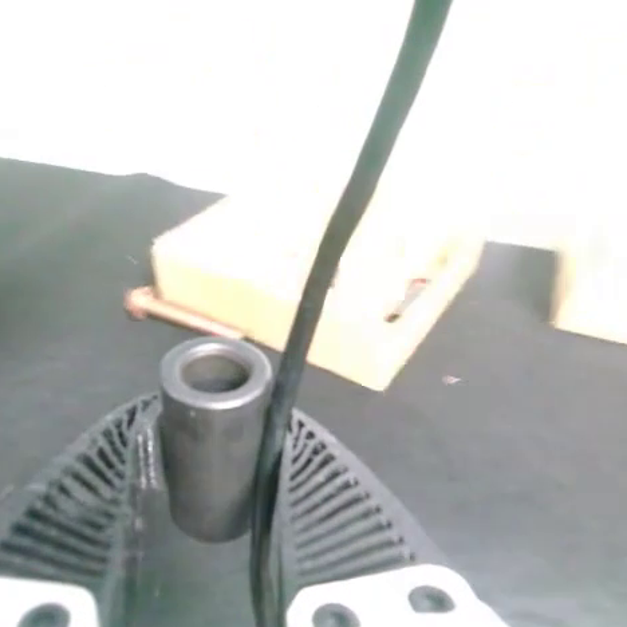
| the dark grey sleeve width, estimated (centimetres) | 1.9 |
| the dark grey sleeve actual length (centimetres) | 4.1 |
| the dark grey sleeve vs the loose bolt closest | dark grey sleeve |
